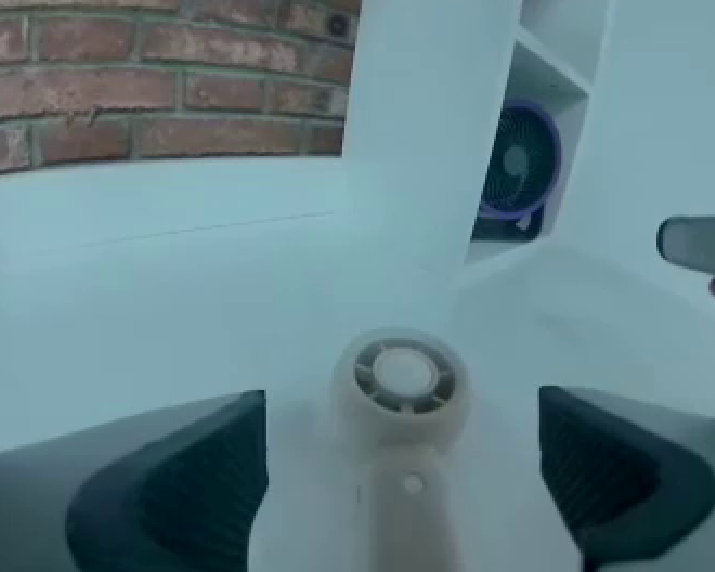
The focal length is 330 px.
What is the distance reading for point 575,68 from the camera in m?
0.36

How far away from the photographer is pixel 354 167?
434mm

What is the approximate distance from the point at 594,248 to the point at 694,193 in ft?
0.66

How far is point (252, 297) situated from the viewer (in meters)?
0.29

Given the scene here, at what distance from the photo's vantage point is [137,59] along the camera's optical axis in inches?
12.27

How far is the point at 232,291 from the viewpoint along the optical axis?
29.8 centimetres

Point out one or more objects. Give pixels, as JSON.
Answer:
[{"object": "small cream hand-held fan", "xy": [399, 505]}]

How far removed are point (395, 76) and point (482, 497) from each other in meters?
0.40

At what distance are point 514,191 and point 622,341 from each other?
0.23m

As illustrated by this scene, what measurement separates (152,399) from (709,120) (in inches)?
30.32

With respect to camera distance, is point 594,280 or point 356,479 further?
point 594,280

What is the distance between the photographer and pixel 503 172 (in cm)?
36.3

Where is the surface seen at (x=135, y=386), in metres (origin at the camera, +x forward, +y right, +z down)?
(0.197, -0.143, 0.068)

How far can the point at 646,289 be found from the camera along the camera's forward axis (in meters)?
0.39

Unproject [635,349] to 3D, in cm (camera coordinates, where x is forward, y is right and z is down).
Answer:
(26.7, 27.9, 7.8)

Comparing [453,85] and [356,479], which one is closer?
[356,479]

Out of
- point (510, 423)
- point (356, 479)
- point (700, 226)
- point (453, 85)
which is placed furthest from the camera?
point (453, 85)

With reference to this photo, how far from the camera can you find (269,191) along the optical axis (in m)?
0.42
